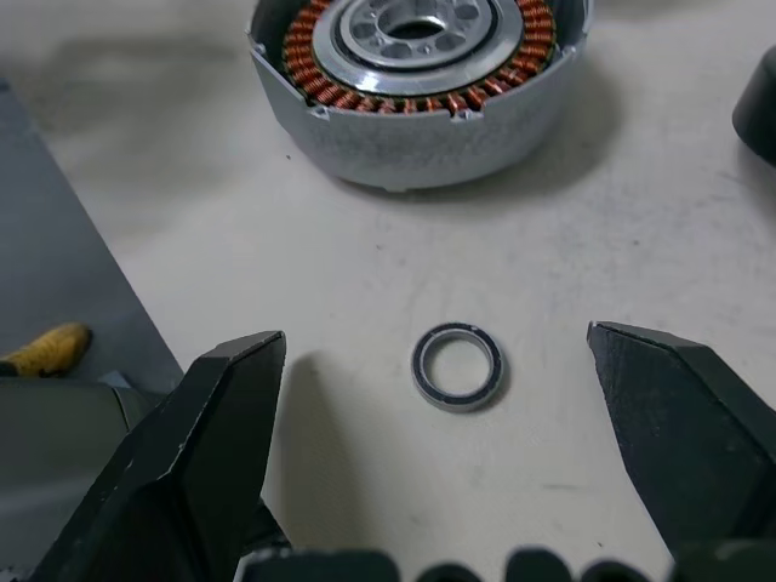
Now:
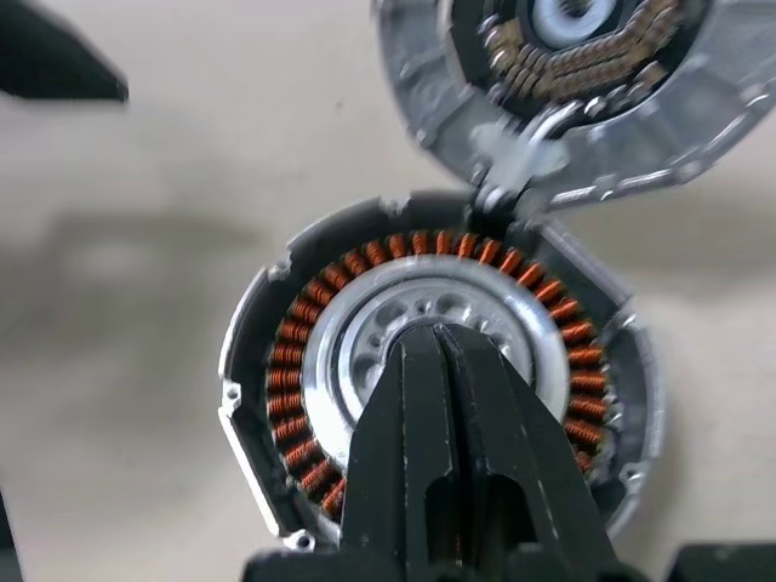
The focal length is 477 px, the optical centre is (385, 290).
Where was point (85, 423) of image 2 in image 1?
[117, 146]
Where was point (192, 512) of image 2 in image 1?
[214, 187]
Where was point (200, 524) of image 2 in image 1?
[222, 193]
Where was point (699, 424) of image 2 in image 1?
[632, 89]
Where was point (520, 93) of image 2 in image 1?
out of view
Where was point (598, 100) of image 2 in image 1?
out of view
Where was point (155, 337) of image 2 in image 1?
[173, 88]
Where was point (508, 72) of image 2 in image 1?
out of view
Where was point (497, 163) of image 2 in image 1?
out of view
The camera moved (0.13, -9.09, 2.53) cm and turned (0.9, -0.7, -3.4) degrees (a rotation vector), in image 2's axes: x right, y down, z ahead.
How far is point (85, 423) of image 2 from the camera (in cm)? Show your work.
Same point in image 1: (117, 146)
Lens distortion: small
With the camera's turn undone = (117, 146) rotated by (-0.9, 0.7, 3.4) degrees = (135, 140)
Disparity in y = 140 - 423 = -283 px
Pixels from centre = 140 - 290 = -150 px
Depth = (focal length · move down - pixels from centre · move ahead) / disparity = (477 · (-9.09) - (-150) · 2.53) / (-283) = (-4335.93 - (-379.5)) / (-283) = -3956.43 / (-283) = 14.0 cm
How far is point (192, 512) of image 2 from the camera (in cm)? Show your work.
Same point in image 1: (214, 187)
Lens distortion: small
With the camera's turn undone = (214, 187) rotated by (-0.9, 0.7, 3.4) degrees = (227, 186)
Disparity in y = 186 - 512 = -326 px
Pixels from centre = 186 - 290 = -104 px
Depth = (focal length · move down - pixels from centre · move ahead) / disparity = (477 · (-9.09) - (-104) · 2.53) / (-326) = (-4335.93 - (-263.12)) / (-326) = -4072.81 / (-326) = 12.5 cm
